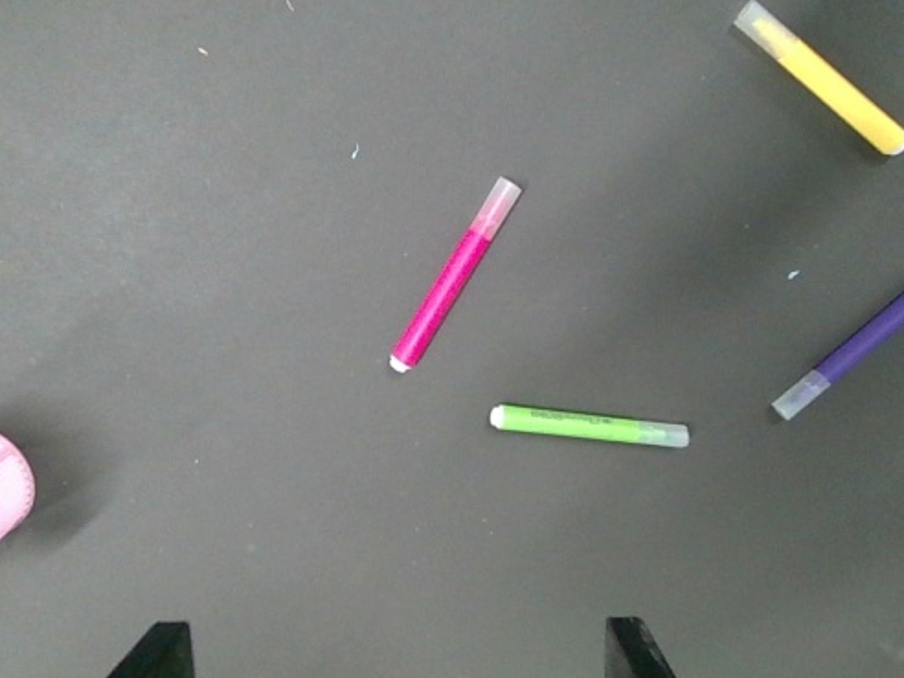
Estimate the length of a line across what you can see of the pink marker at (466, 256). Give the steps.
True span ≈ 13.5 cm
Edge pixels: (396, 371), (513, 181)
Apparent span = √((513 − 396)² + (371 − 181)²) = 223 px
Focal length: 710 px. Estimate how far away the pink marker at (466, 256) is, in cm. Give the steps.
Distance from the camera = focal length × true span ÷ apparent span = 710 × 13.5 ÷ 223 = 43.0 cm
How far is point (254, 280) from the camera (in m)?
0.435
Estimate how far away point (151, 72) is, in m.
0.396
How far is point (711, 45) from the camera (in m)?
0.414
